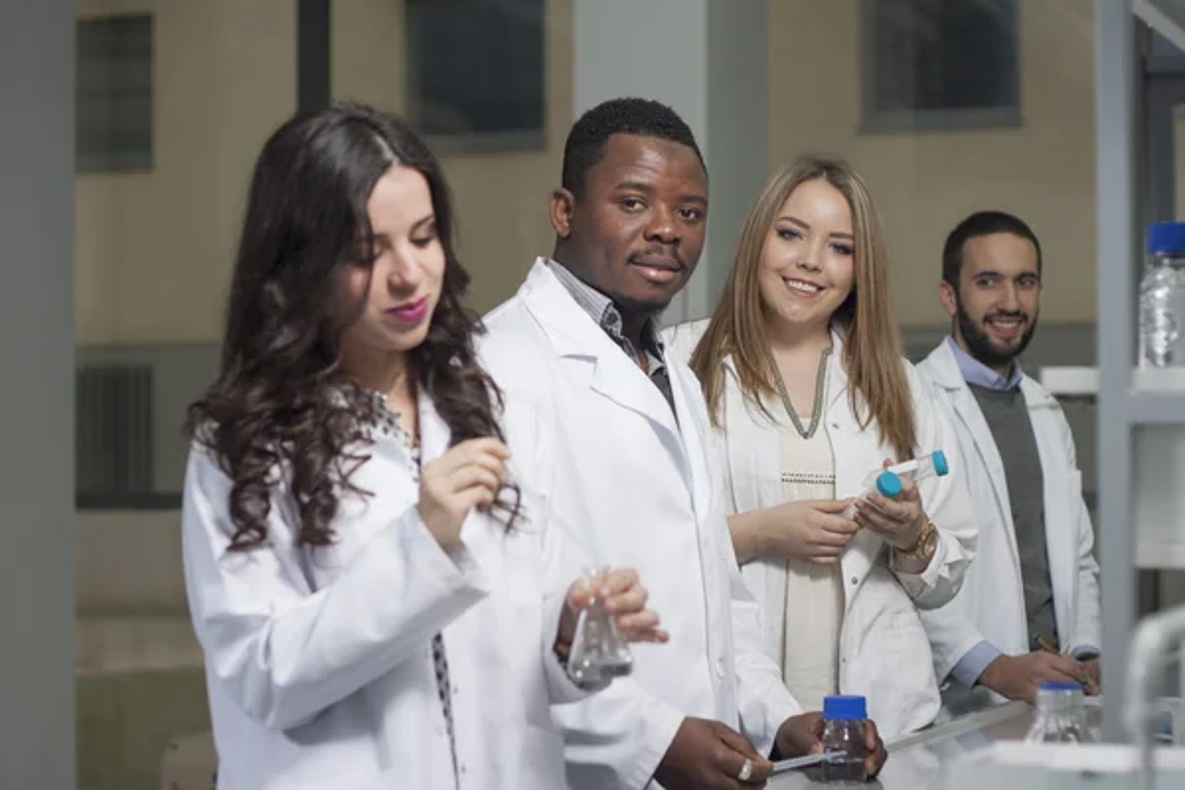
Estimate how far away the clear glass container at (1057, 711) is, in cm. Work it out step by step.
Endpoints: (1025, 736), (1089, 736)
True size ≈ 6.7 cm
Size in the image = 1089 - 1025 = 64 px
Focal length ≈ 1870 px
Depth = focal length * true size / size in the image = 1870 * 6.7 / 64 = 195.8 cm
